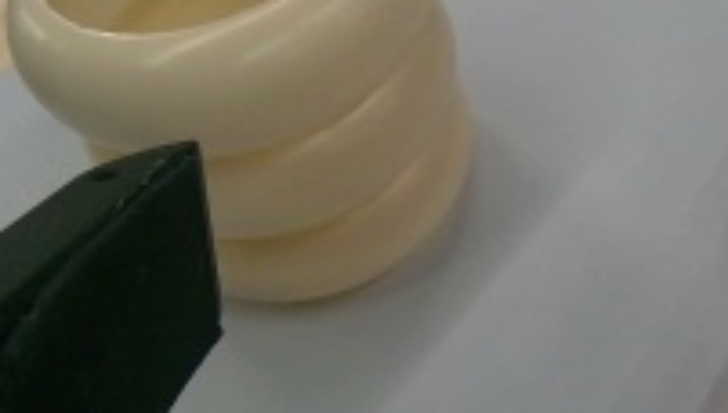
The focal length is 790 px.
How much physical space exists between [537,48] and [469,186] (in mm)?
67

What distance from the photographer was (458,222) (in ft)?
0.81

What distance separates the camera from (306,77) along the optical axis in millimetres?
173

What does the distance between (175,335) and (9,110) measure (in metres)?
0.27

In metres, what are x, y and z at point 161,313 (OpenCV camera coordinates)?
(-0.020, 0.011, 0.085)

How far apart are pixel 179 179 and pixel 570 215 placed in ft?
0.56

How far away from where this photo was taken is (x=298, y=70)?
17.2 centimetres

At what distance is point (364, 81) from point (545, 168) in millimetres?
90

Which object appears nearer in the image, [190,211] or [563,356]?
[190,211]

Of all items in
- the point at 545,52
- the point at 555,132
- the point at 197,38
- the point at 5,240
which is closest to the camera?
the point at 5,240

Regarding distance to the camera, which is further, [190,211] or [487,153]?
[487,153]

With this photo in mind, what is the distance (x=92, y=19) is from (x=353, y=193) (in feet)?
0.26

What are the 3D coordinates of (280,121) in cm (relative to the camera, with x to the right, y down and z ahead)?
(-1.8, -1.9, 18.1)

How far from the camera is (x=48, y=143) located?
0.31 metres

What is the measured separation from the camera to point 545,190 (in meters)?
0.24

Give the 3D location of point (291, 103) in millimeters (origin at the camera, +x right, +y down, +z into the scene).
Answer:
(-15, -23, 177)

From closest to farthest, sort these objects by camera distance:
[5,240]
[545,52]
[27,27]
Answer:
1. [5,240]
2. [27,27]
3. [545,52]

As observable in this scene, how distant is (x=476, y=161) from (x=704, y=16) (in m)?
0.10

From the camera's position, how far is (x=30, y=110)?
1.077ft

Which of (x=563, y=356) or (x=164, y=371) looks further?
(x=563, y=356)

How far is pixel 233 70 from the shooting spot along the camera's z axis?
17.0cm

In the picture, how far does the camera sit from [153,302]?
0.275 ft

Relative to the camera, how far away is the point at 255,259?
223 millimetres
